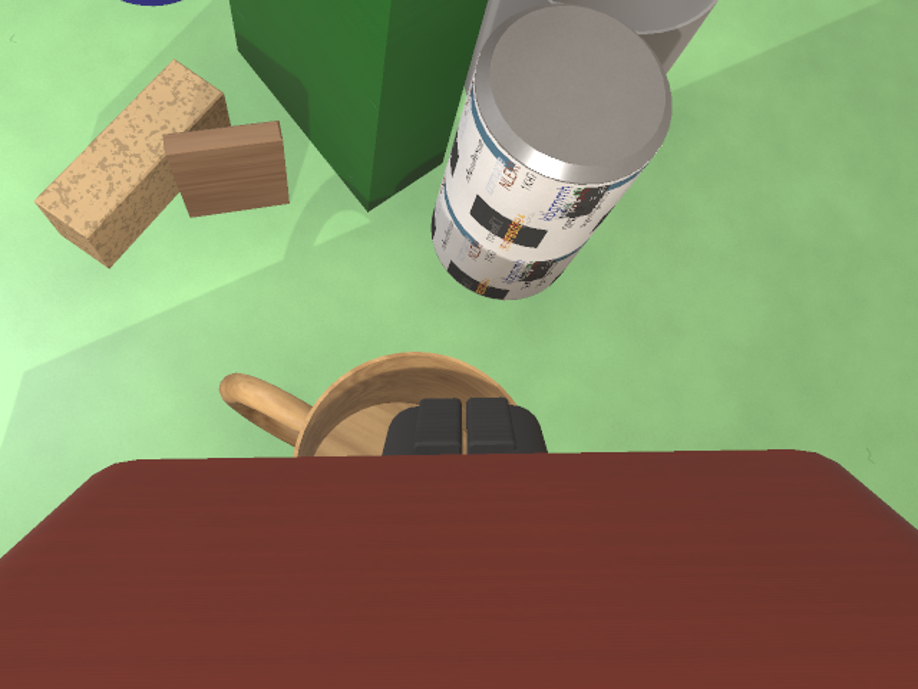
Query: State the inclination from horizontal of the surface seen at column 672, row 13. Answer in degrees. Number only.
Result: 89
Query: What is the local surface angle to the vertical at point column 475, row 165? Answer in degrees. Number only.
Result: 0
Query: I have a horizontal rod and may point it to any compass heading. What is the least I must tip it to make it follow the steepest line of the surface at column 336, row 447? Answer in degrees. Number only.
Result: 0
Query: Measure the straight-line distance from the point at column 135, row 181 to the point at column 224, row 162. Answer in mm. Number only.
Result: 37
